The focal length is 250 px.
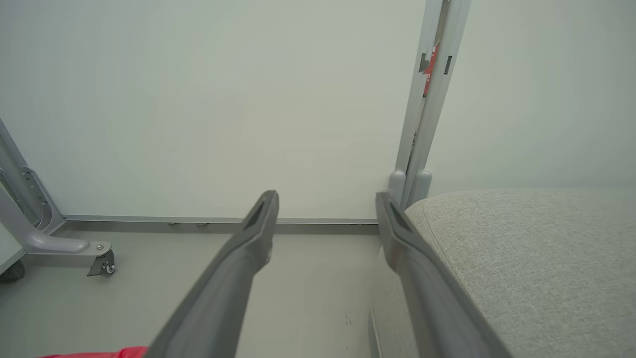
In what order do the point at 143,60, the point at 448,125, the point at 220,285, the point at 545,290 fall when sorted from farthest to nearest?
the point at 448,125 → the point at 143,60 → the point at 545,290 → the point at 220,285

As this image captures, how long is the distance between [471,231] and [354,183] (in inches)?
14.41

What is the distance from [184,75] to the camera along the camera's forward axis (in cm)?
49.4

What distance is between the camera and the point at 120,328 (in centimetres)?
49.1

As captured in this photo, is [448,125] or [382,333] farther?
[448,125]

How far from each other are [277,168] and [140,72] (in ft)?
1.14

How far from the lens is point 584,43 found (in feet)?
1.52

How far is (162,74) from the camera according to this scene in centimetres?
49.3

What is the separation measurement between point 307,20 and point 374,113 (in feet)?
0.75

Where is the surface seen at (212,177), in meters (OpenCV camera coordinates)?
(-0.265, -0.001, 0.615)

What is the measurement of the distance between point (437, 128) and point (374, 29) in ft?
0.84

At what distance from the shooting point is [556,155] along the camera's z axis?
0.59 meters

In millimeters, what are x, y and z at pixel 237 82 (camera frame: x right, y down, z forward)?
(-166, -198, 504)

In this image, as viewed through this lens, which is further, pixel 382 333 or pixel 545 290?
pixel 382 333

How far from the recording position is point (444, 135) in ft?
1.87

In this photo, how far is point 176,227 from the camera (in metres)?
0.75

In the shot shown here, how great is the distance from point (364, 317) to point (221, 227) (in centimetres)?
48.4

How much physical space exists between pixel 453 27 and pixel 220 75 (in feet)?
1.54

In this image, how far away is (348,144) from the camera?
0.58 metres

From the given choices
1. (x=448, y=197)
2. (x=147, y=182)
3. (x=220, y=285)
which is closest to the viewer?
(x=220, y=285)

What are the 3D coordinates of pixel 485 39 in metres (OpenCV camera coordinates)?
(0.331, -0.273, 0.467)

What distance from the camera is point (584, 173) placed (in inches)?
24.22

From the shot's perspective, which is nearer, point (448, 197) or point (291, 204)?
point (448, 197)
